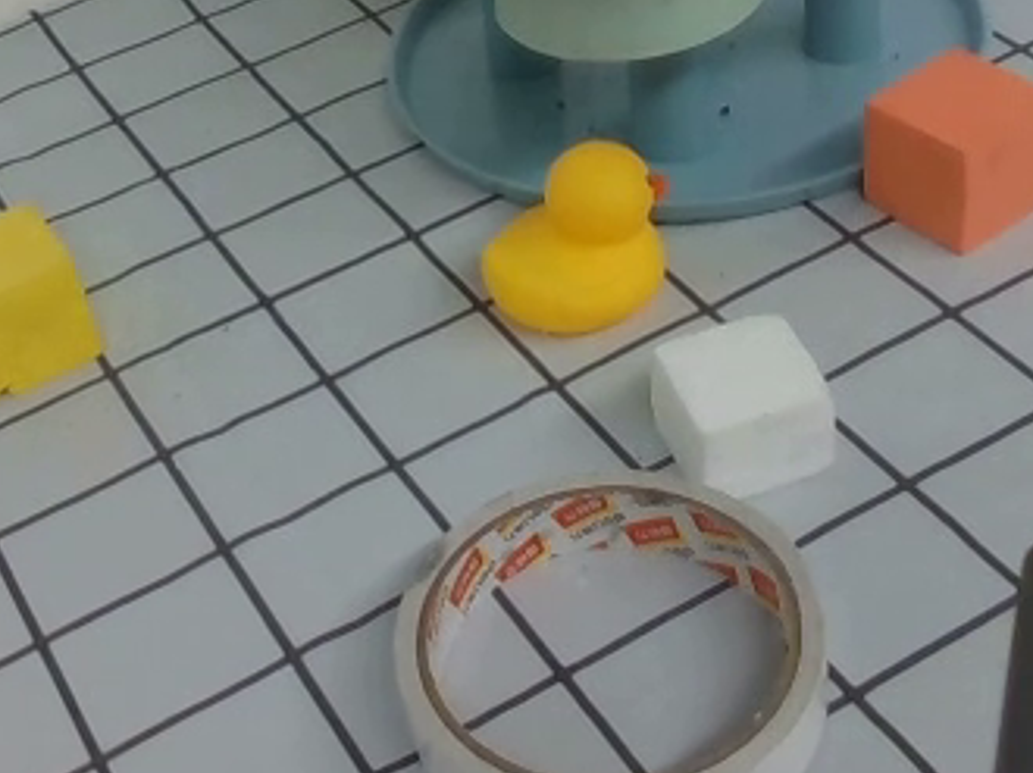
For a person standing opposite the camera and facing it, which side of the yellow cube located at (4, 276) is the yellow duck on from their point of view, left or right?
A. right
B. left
B. left
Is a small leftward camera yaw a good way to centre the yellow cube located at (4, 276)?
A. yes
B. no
A. yes
